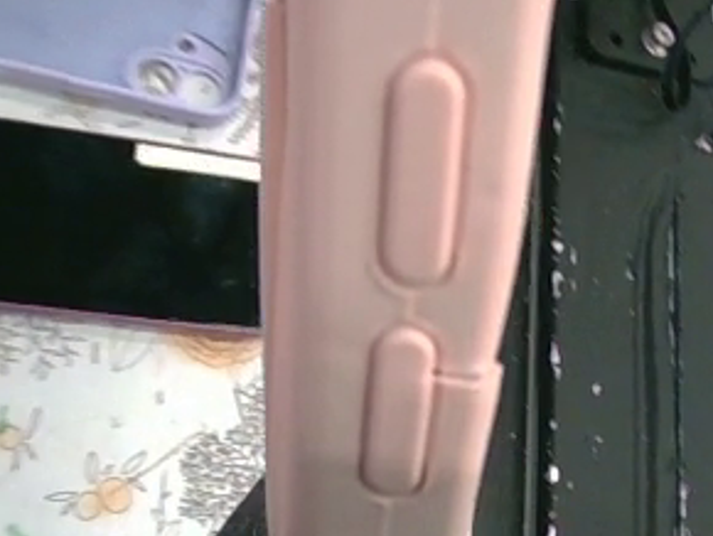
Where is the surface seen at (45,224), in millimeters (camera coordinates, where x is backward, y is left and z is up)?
(-349, 113, 15)

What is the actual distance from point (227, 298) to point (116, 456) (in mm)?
70

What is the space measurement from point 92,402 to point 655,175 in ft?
0.89

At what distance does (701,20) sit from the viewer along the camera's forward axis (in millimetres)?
475

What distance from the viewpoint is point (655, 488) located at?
402 millimetres

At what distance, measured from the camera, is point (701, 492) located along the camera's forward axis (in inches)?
16.05

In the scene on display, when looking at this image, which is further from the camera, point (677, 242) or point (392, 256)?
point (677, 242)

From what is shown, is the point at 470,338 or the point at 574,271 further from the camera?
the point at 574,271

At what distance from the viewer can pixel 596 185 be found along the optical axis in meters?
0.44

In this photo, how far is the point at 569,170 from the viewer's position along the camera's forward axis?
1.437 ft

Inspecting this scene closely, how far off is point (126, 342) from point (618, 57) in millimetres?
261

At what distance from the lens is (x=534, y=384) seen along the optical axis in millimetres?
404

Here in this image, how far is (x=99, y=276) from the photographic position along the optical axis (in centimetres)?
34.9

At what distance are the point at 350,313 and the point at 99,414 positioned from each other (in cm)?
30.6

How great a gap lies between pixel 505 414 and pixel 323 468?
34.7cm

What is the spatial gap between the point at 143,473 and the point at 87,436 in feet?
0.08

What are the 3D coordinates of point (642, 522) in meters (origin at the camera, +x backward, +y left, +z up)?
(-0.396, -0.121, -0.108)

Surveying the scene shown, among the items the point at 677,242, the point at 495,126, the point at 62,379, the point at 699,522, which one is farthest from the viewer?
the point at 677,242

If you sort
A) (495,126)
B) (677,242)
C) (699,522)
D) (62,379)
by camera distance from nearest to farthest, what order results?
(495,126) < (62,379) < (699,522) < (677,242)

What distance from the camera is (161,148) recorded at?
0.38 m

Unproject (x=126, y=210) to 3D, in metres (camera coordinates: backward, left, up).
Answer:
(-0.360, 0.086, 0.021)

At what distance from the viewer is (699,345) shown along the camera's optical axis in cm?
43.0
